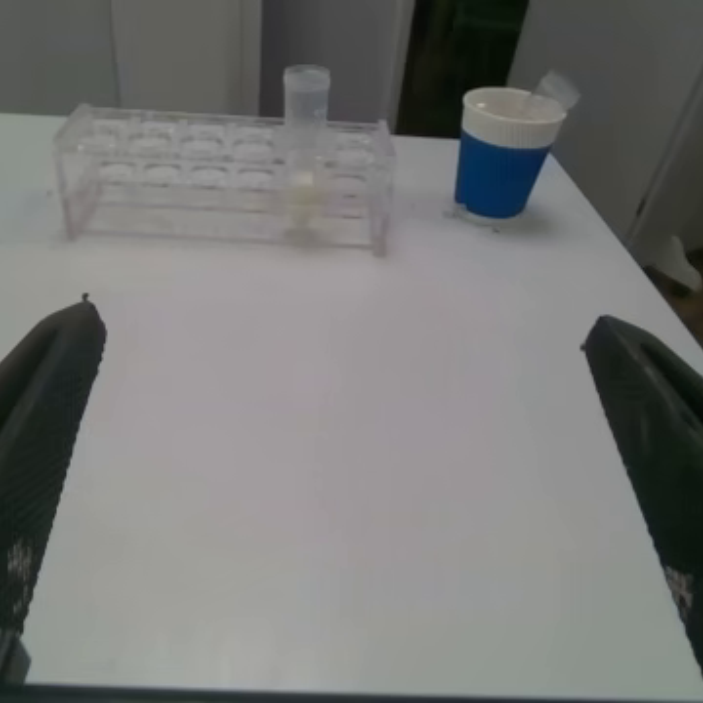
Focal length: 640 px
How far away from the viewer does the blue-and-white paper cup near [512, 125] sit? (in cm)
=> From the lens, the blue-and-white paper cup near [512, 125] is about 46.2 centimetres away.
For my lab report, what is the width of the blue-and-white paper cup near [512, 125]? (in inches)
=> To grasp the blue-and-white paper cup near [512, 125], the gripper must open about 2.6 inches.
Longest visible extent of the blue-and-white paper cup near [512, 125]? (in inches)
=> Taking its longest dimension, the blue-and-white paper cup near [512, 125] measures about 3.9 inches.
